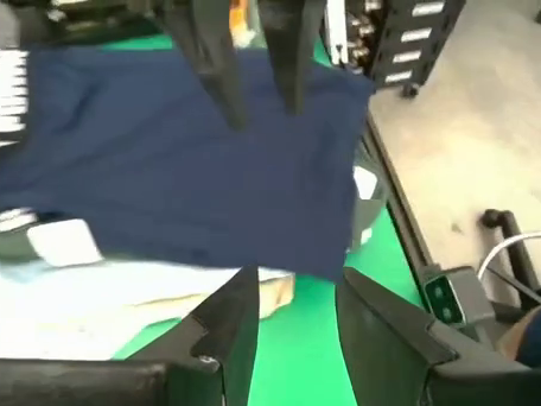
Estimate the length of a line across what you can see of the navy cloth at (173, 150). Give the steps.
Real span: about 27.1 cm
Edge pixels: (26, 133), (350, 172)
Span in the image = sqrt((350 - 26)^2 + (172 - 133)^2) = 326 px
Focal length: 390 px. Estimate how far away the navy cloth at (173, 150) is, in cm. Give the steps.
Distance from the camera = focal length * real span / span in the image = 390 * 27.1 / 326 = 32.4 cm
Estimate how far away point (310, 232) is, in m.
0.29
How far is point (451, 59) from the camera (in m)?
1.51
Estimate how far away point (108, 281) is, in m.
0.32
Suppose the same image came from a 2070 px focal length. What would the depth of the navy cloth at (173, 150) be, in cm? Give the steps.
Distance from the camera = focal length * real span / span in the image = 2070 * 27.1 / 326 = 172.1 cm
